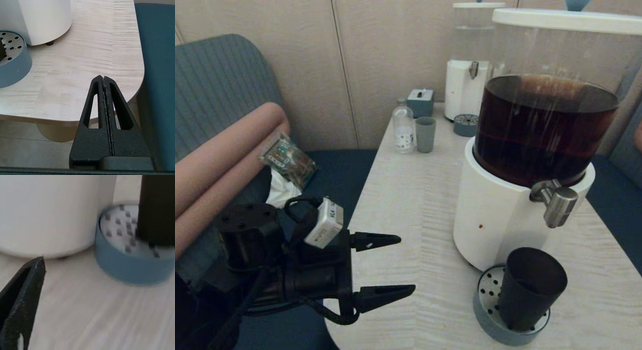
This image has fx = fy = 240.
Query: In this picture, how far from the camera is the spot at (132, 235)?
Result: 12.5 inches
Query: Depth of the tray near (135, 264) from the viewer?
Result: 11.4 inches
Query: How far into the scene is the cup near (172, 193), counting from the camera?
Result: 9.6 inches
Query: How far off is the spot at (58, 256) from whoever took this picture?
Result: 12.7 inches
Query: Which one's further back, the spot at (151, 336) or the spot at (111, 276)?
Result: the spot at (111, 276)
